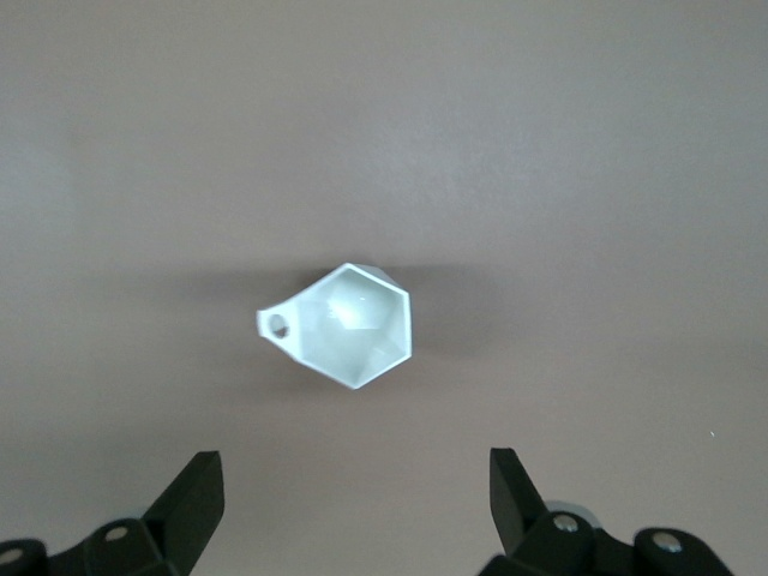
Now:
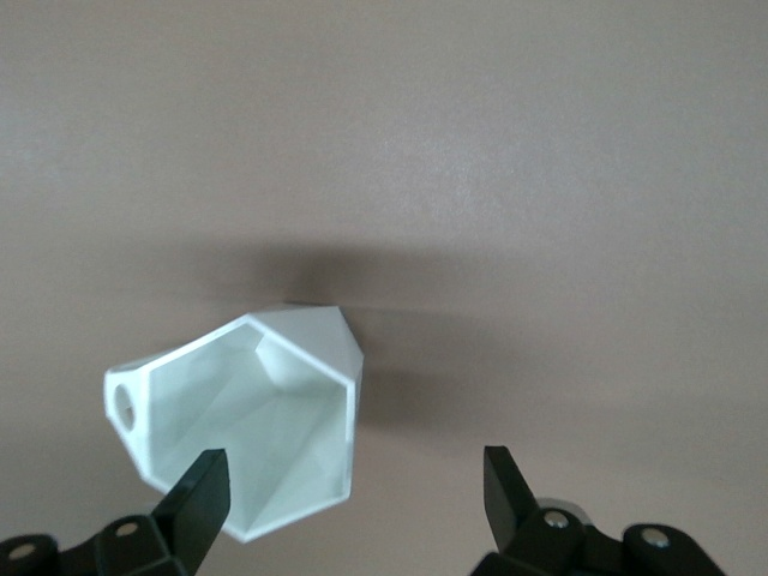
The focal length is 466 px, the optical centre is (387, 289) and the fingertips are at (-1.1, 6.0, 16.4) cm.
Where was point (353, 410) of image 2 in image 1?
[408, 310]
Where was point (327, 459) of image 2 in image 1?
[395, 336]
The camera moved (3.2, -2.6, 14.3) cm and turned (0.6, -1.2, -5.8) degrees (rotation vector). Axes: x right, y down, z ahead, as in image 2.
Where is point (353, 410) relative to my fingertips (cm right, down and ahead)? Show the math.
Match in image 1: (408, 310)
Lens distortion: small
Corrected for the turn = (408, 310) rotated by (-0.6, 1.2, 5.8) degrees = (415, 317)
Shift in y = 317 - 410 = -93 px
Pixels from centre = 317 - 289 = 28 px
Depth = (focal length × move down - pixels from centre × move ahead) / shift = (466 × (-2.6) - 28 × 14.3) / (-93) = (-1211.6 - 400.4) / (-93) = -1612 / (-93) = 17.3 cm
Right of the camera = (x - centre x) × depth / focal length = (353 - 387) × 17.3 / 466 = -1.3 cm
Down from the camera = (y - centre y) × depth / focal length = (410 - 289) × 17.3 / 466 = 4.5 cm
Offset = (right, down, depth) - fingertips = (-1.3, 4.5, 17.3) - (-1.1, 6.0, 16.4) = (-0.2, -1.5, 0.9) cm
Would the fingertips close on that exact spot? maybe
